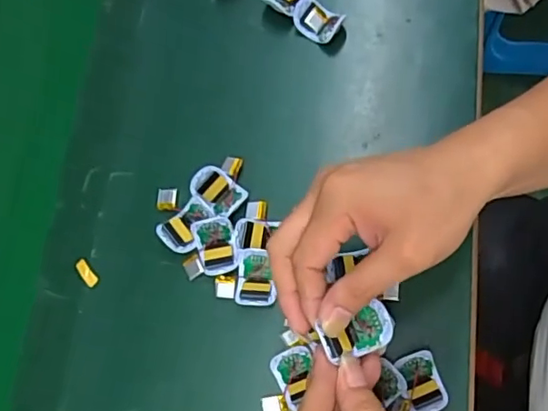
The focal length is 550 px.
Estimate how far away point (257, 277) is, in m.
0.407
